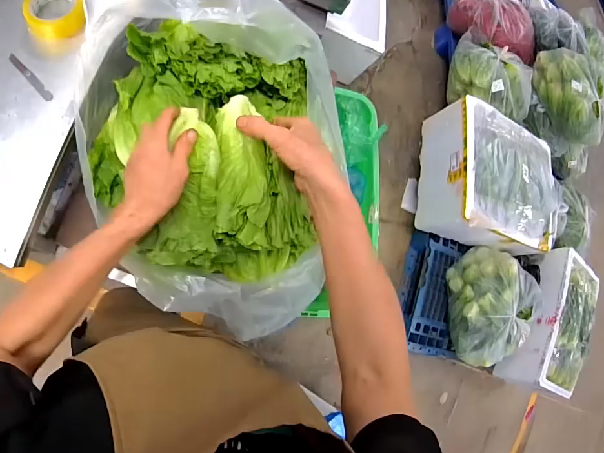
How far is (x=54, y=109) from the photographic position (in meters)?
0.489

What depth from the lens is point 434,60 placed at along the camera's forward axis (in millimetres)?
1900

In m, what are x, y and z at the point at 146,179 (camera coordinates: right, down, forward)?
(-0.158, -0.047, 0.381)

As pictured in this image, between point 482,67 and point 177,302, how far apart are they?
62.95 inches

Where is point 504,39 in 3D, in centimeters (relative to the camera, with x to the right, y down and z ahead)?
(105.2, -80.0, 158.6)

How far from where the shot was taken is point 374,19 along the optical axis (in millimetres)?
1426

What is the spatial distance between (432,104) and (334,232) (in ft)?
5.495

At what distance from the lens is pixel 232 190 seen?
0.436m

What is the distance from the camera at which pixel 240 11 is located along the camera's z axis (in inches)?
16.63

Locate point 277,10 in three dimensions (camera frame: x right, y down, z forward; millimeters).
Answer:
(-16, -286, 481)

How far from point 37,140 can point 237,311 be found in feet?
1.245

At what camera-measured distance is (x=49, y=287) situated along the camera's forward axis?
0.322 meters

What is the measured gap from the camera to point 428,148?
1.534m

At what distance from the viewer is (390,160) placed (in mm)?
1730

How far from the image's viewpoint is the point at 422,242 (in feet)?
5.283

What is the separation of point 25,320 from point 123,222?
0.142 m

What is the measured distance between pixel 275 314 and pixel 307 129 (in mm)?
230
